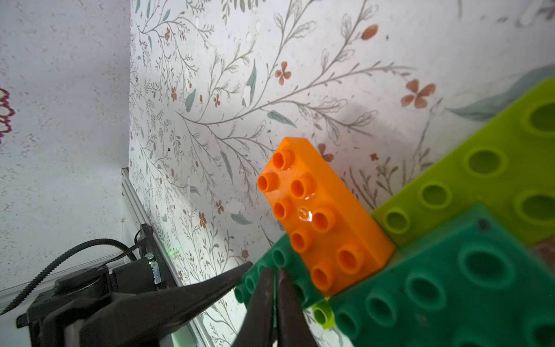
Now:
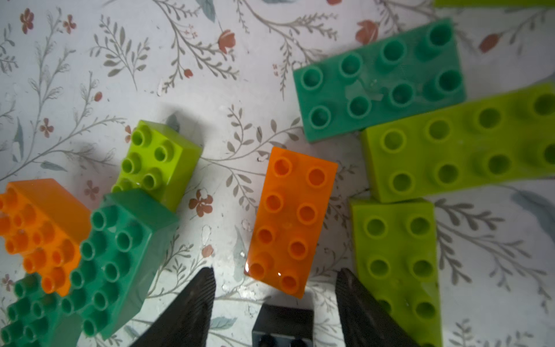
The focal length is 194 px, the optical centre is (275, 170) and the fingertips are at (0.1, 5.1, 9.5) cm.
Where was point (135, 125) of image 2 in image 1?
[429, 79]
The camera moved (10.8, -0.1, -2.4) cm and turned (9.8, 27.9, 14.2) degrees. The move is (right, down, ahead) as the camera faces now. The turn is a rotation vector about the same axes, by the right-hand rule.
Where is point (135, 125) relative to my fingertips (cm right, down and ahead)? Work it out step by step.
In image 1: (429, 79)
Lens distortion: small
Without the rotation = (429, 79) rotated by (-9.8, -27.9, -14.2) degrees = (291, 113)
Disparity in x = 291 - 135 = 156 px
Pixels from centre = 291 - 275 = 16 px
Depth = (focal length × move right - pixels from centre × move ahead) / disparity = (194 × 10.8 - 16 × (-2.4)) / 156 = (2095.2 - (-38.4)) / 156 = 2133.6 / 156 = 13.7 cm
Right of the camera ≈ -9.9 cm
Down from the camera ≈ -2.9 cm
From the fingertips = (right, down, depth) - fingertips = (-9.9, -2.9, 13.7) - (0.1, 5.1, 9.5) = (-10.0, -8.0, 4.2) cm
Between the fingers? no
